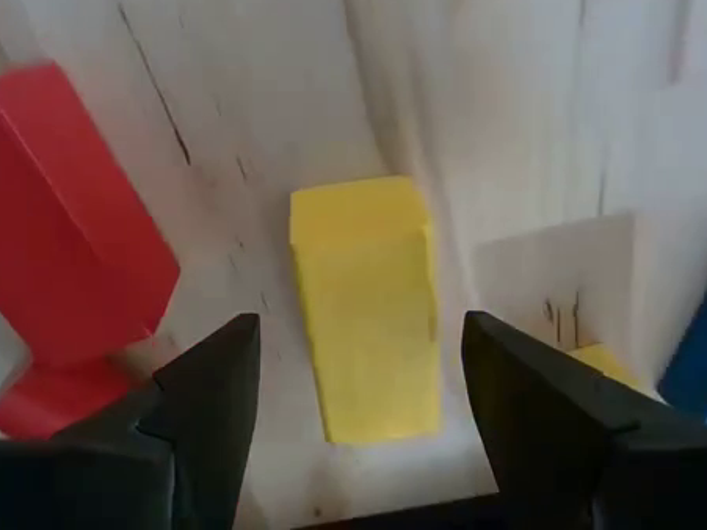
If the small yellow studded plastic block @ (367, 304) were pushed sideways until it fit snugly against the red block @ (29, 209), which way would it travel in the photo, right or left? Answer: left
Rotate the picture 270 degrees clockwise. Does the small yellow studded plastic block @ (367, 304) end up above or below the red block @ (29, 209)? Answer: above
